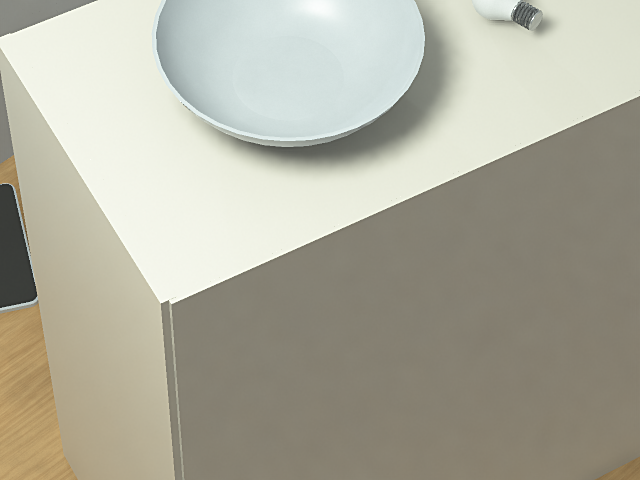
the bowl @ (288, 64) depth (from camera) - 1.5 meters
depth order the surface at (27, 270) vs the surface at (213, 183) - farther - the surface at (27, 270)
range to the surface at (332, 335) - 1.5 meters
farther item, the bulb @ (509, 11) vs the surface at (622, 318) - the surface at (622, 318)
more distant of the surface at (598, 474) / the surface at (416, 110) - the surface at (598, 474)
